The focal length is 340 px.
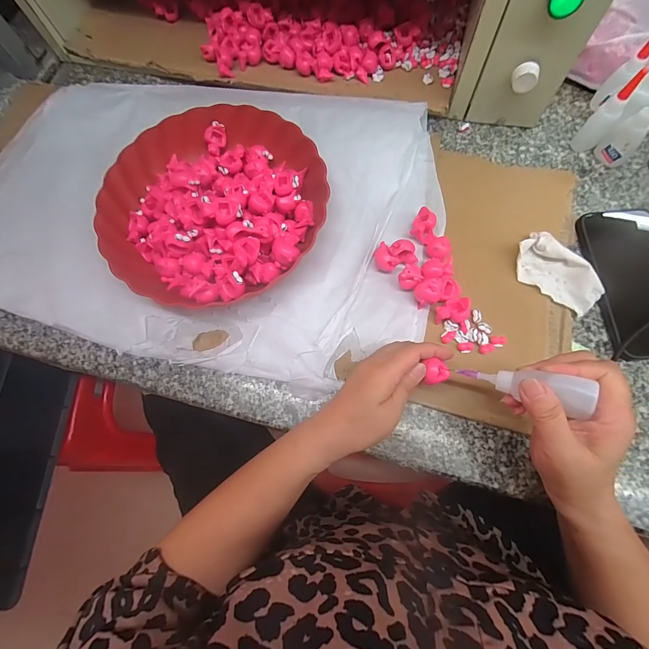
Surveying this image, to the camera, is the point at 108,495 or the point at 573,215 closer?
the point at 573,215

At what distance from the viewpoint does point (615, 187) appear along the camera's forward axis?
0.402m

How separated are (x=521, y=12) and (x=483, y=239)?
0.208m

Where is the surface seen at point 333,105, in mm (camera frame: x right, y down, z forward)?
(10, -263, 410)

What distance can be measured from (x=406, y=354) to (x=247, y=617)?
0.204 m

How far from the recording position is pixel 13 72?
0.483 meters

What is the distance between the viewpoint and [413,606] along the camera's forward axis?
199 mm

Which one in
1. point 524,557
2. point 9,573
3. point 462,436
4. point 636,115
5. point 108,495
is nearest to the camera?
point 462,436

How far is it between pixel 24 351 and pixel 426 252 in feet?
1.484

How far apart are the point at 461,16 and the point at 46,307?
62.1cm

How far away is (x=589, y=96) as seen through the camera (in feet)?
1.438

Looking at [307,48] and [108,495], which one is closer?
[307,48]

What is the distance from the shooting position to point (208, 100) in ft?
1.446

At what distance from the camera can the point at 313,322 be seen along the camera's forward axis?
355 millimetres

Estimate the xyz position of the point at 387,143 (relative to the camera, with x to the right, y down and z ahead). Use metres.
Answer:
(0.072, -0.206, 0.389)

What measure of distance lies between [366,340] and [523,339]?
0.530 ft

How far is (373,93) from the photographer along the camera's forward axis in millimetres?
442

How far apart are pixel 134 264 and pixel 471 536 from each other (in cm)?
51.3

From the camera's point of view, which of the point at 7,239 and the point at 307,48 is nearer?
the point at 7,239

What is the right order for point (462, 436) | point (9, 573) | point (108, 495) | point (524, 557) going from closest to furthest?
point (462, 436), point (524, 557), point (9, 573), point (108, 495)

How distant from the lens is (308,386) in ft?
1.132

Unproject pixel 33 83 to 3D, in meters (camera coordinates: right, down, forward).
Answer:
(-0.410, -0.339, 0.481)

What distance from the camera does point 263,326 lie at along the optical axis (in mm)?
358
